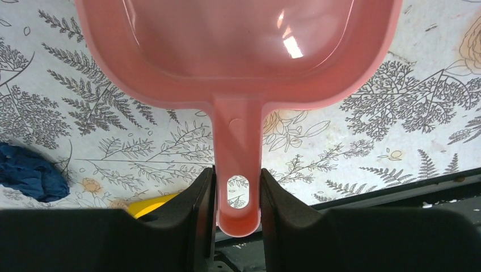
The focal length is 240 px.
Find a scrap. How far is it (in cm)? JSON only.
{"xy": [28, 178], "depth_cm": 20.2}
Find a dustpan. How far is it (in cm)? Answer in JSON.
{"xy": [244, 68], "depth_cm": 14.8}
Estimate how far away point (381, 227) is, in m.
0.03
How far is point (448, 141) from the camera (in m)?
0.18
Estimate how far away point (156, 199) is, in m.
0.24
